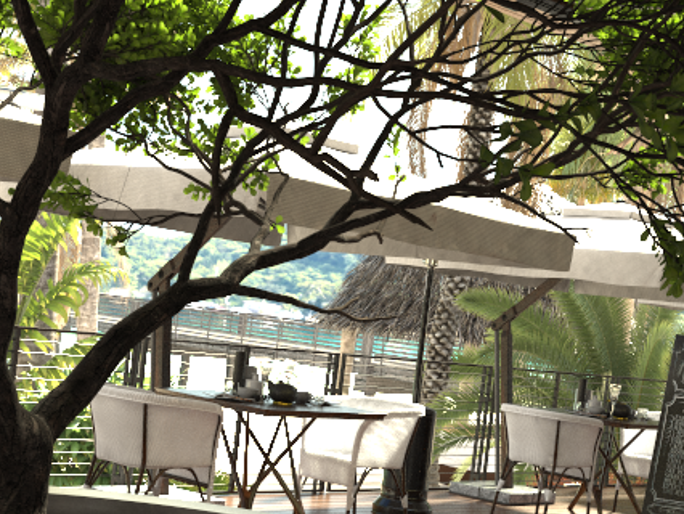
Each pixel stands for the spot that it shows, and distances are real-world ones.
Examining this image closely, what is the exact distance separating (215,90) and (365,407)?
5.38m

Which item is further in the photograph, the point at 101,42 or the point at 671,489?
the point at 671,489

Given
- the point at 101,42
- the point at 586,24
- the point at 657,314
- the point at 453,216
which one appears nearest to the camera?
the point at 101,42

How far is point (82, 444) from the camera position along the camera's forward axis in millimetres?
14194

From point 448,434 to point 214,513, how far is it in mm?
14170

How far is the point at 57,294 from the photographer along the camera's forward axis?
1408cm

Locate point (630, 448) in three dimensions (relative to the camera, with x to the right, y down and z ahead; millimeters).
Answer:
(2228, 1483, 10895)

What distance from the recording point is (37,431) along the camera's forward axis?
2.25m

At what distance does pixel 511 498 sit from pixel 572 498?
1097mm

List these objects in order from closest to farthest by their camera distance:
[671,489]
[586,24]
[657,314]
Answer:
[586,24] < [671,489] < [657,314]

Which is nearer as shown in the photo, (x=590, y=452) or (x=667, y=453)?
(x=667, y=453)

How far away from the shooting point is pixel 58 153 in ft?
6.19

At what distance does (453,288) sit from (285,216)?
11324 mm

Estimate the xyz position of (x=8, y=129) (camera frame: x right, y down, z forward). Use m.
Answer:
(-1.24, -0.47, 5.35)

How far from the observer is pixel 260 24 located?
1876mm

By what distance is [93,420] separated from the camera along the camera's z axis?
723 cm

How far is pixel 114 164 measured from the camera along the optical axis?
7.07 metres

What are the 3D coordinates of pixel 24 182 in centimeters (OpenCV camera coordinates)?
(-42, -10, 191)

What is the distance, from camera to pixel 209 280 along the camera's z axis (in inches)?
101

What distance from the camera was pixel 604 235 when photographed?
953 cm

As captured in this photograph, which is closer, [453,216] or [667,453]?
[453,216]

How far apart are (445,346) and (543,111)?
16287 millimetres

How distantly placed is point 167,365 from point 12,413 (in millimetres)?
6334
